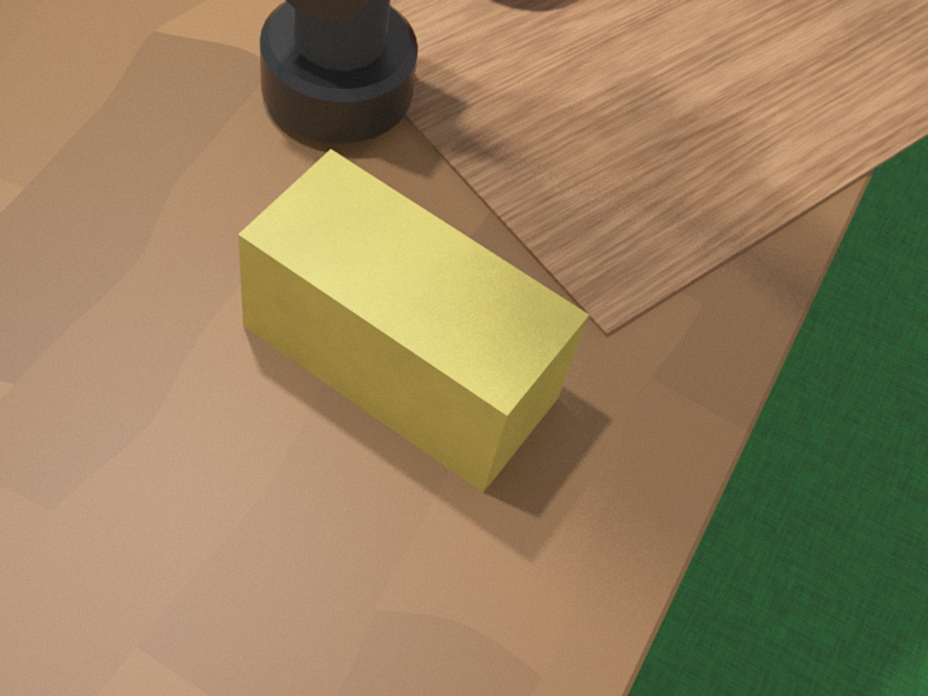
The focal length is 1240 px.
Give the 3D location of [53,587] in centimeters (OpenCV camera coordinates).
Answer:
(-14.8, 8.7, 44.9)

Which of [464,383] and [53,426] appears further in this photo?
[53,426]

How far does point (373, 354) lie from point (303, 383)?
5.3 centimetres

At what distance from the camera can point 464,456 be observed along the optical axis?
478 millimetres

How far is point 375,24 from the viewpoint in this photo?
53.6cm

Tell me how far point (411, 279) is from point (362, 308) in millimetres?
23

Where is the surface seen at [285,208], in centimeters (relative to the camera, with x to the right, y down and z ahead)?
(-6.8, -5.3, 47.4)

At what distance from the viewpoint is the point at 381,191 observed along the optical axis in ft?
1.588

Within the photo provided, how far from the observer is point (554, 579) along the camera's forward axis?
47.5 cm

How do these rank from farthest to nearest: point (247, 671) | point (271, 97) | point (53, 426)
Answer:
point (271, 97) → point (53, 426) → point (247, 671)

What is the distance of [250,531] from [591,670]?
137 millimetres

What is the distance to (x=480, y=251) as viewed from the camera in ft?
1.557

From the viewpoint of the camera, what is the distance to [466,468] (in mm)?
485

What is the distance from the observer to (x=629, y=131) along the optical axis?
599mm

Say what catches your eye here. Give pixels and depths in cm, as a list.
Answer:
- block (406, 316): 45.4 cm

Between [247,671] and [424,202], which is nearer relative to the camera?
[247,671]

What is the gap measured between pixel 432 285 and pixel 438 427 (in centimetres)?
5.5

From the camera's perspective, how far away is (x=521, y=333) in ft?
1.499
